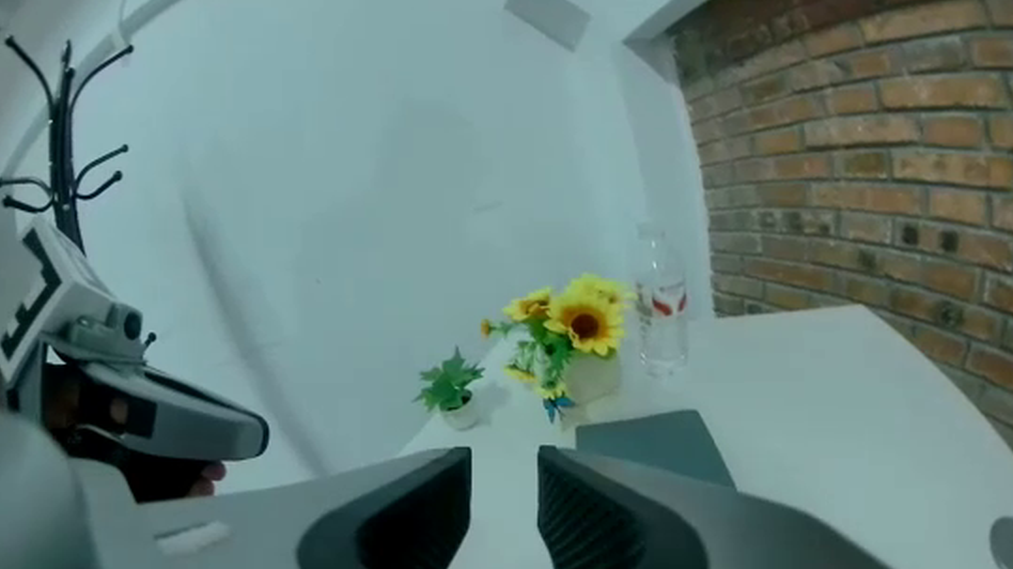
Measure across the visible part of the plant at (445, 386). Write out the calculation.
Physical span ≈ 9.5 cm
Endpoints: (425, 407), (471, 361)
Apparent span = √((471 - 425)² + (407 - 361)²) = 65 px
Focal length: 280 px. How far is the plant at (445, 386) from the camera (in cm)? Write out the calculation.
Distance = focal length × physical span / apparent span = 280 × 9.5 / 65 = 40.9 cm
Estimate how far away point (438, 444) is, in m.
0.382
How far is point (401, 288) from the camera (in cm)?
70.1
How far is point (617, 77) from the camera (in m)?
0.565
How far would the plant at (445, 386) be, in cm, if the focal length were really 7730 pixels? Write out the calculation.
Distance = focal length × physical span / apparent span = 7730 × 9.5 / 65 = 1129.8 cm
